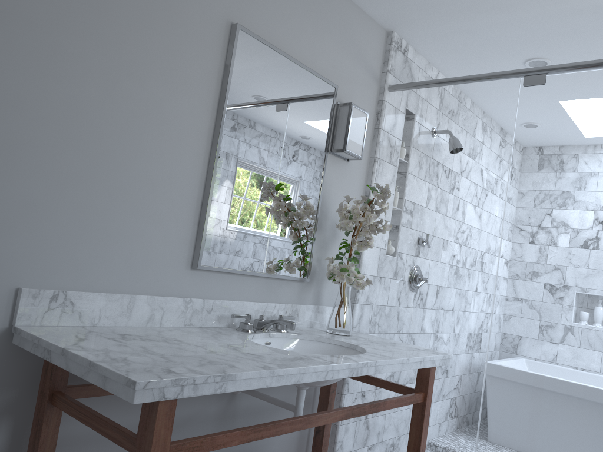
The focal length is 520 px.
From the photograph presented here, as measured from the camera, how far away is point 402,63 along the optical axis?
302cm

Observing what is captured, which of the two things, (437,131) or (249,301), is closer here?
(249,301)

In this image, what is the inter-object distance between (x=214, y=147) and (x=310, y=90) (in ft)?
2.11

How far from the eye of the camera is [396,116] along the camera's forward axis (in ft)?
22.2

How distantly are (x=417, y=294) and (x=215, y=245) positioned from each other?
3971 mm

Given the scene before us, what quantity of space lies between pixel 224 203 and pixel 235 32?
26.5 inches

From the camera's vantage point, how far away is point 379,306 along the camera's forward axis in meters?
5.50

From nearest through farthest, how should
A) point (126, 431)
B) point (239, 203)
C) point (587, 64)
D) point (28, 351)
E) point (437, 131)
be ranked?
point (126, 431)
point (28, 351)
point (239, 203)
point (587, 64)
point (437, 131)

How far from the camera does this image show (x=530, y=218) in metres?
6.72

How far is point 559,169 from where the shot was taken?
6.84m

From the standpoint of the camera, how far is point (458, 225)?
6.21m

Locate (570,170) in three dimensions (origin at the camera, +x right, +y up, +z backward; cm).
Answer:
(348, 71, -674)

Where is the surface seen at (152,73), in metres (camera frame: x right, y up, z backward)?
(-0.52, 0.53, -1.81)

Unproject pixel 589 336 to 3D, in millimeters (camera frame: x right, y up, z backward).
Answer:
(3094, -1185, -5606)

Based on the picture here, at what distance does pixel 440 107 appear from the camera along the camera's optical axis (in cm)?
688

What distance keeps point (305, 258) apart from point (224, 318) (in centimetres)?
54

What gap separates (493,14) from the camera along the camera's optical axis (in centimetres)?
260

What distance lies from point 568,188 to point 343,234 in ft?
16.6

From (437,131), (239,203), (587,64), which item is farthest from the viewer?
(437,131)

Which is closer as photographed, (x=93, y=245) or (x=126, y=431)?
(x=126, y=431)

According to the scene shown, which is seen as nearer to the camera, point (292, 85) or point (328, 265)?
point (292, 85)

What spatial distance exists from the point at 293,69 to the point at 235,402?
4.82 ft

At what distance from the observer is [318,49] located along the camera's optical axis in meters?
2.49
